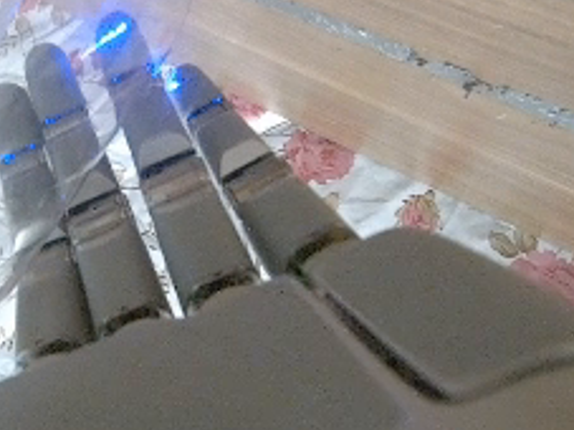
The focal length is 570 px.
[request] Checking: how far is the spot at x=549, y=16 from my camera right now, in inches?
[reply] 8 in
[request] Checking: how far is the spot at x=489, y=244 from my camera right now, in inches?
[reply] 21 in
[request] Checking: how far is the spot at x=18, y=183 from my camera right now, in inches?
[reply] 4 in
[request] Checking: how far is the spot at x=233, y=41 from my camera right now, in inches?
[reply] 15 in
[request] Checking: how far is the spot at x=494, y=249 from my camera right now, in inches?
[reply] 21 in
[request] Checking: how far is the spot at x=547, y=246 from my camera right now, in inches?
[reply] 21 in
